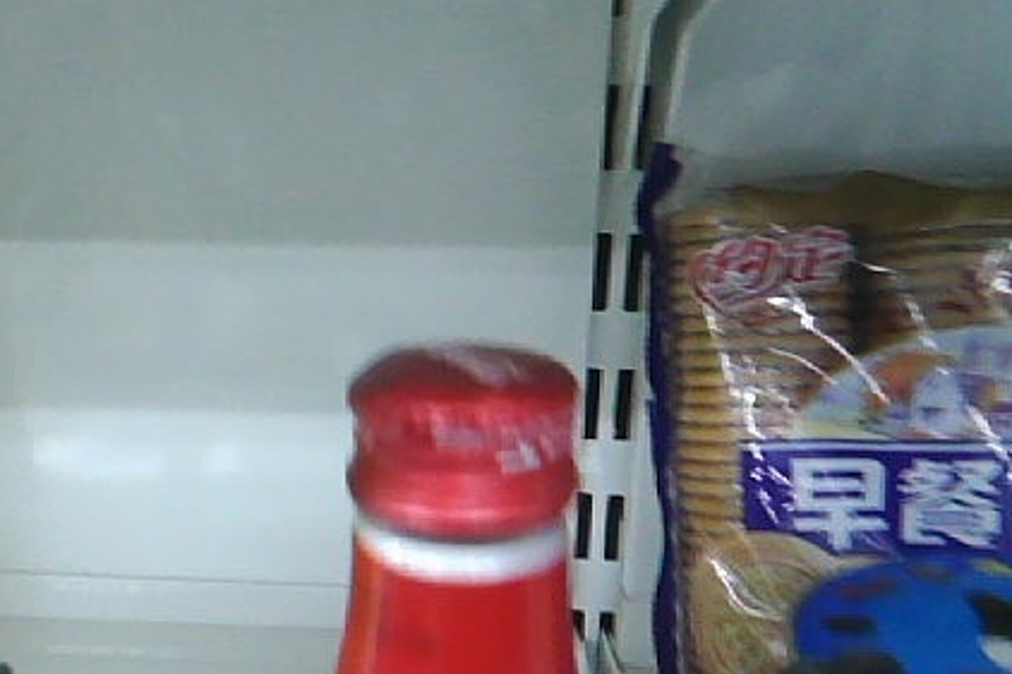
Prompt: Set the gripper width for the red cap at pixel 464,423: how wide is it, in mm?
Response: 26 millimeters

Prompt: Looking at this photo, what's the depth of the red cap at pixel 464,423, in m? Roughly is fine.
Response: 0.13 meters

